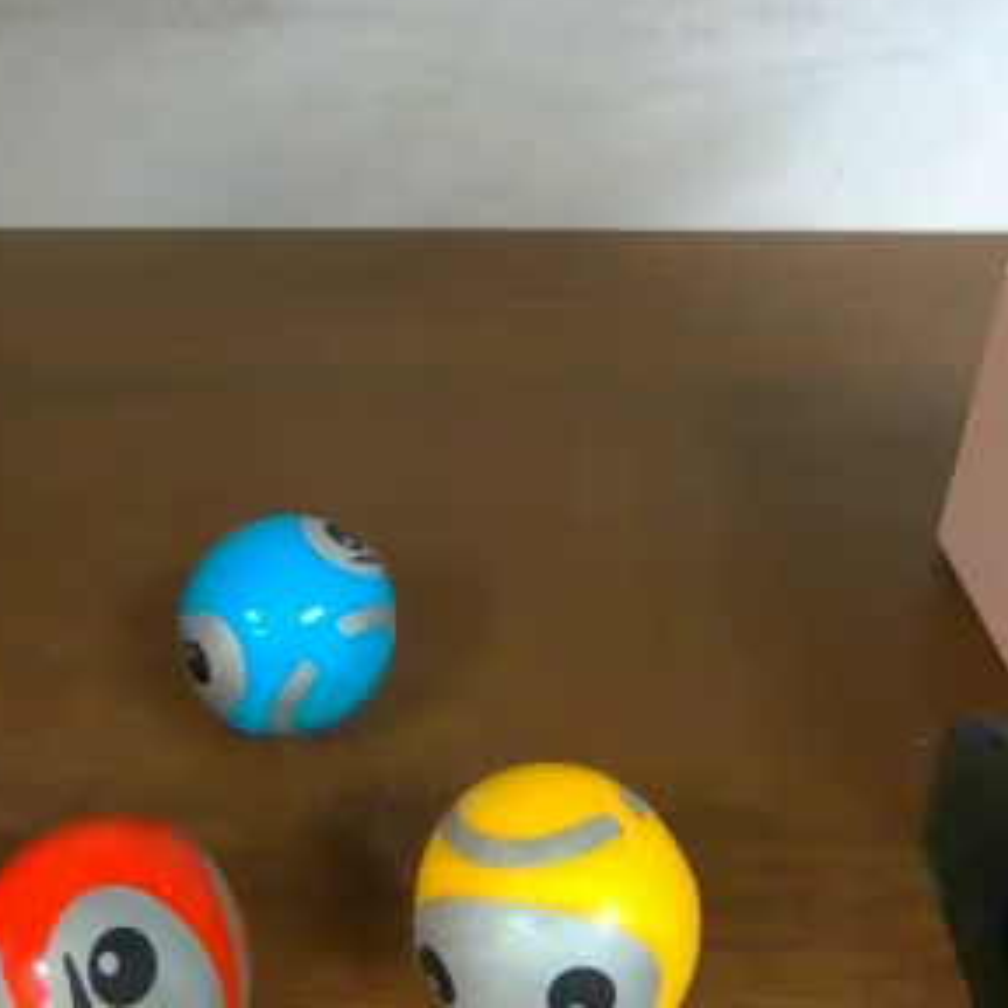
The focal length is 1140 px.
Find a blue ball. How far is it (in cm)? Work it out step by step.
Pixel: (292, 600)
Edge pixels: (288, 516), (288, 733)
Size in pixels = 733 − 516 = 217 px
Actual size ≈ 5.7 cm
Distance = focal length × actual size / size in pixels = 1140 × 5.7 / 217 = 29.9 cm
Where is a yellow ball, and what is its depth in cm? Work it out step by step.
Pixel: (554, 908)
Edge pixels: (418, 885), (694, 885)
Size in pixels = 694 − 418 = 276 px
Actual size ≈ 5.5 cm
Distance = focal length × actual size / size in pixels = 1140 × 5.5 / 276 = 22.7 cm
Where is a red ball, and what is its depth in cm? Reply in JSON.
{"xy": [103, 925], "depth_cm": 20.8}
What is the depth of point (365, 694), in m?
0.307
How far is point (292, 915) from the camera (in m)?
0.272
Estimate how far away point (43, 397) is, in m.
0.494
